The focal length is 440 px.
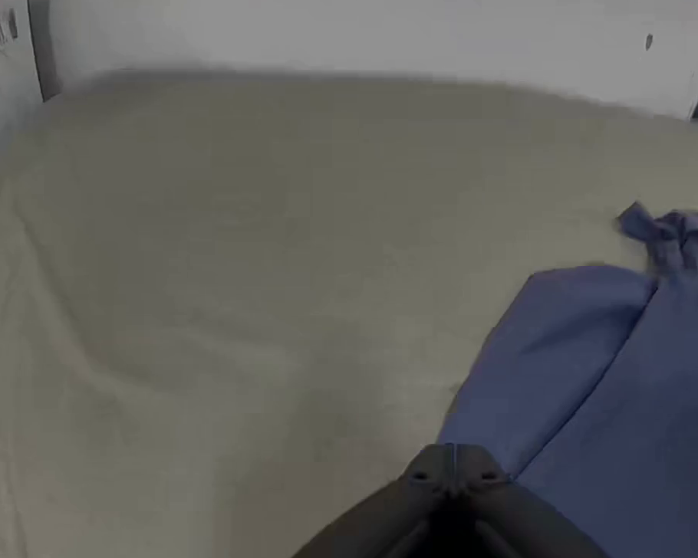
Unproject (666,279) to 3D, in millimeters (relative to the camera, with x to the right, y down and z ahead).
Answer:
(300, 2, 338)

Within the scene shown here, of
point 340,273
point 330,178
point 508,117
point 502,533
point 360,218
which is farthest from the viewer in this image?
point 508,117

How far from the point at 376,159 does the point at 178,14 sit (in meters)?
0.75

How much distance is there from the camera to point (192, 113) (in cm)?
69.8

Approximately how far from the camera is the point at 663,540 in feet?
0.60

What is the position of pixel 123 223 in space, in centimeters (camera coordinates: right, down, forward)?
(-25.0, -5.7, 44.4)

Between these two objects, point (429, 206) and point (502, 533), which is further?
point (429, 206)

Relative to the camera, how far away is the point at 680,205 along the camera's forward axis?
490 millimetres

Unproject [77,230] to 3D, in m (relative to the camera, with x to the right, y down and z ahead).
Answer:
(-0.311, -0.051, 0.439)

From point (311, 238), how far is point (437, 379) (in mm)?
191

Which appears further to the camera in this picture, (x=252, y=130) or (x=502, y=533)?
(x=252, y=130)

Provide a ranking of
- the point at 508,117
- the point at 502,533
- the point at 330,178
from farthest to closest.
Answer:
the point at 508,117 > the point at 330,178 > the point at 502,533

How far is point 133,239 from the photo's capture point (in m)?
0.42

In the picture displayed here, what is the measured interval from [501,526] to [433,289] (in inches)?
11.73

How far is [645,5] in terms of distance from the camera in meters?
0.74

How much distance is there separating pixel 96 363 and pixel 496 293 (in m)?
0.34

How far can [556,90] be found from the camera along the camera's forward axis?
931 mm

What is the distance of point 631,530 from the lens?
19.4 centimetres

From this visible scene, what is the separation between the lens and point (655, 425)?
0.24 m

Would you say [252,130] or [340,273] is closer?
[340,273]

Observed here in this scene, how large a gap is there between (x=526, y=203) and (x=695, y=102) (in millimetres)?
934

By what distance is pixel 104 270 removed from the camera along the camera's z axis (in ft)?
1.27

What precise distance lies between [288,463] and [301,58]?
0.94 m
